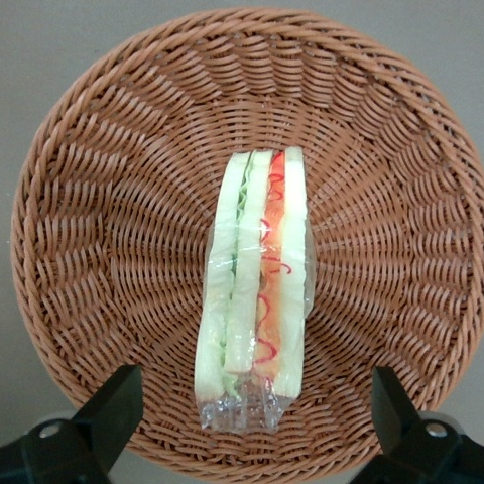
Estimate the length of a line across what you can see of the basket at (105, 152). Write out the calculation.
True span ≈ 29.1 cm
Edges: (62, 388), (445, 102)
Span in the image = √((445 − 62)² + (388 − 102)²) = 478 px
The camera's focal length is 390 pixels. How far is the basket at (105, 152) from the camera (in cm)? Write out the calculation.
Distance = focal length × true span / span in the image = 390 × 29.1 / 478 = 23.7 cm
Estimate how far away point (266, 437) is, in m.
0.271
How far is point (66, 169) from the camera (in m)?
0.237
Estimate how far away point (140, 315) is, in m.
0.283
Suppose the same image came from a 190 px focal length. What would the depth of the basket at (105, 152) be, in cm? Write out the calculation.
Distance = focal length × true span / span in the image = 190 × 29.1 / 478 = 11.6 cm
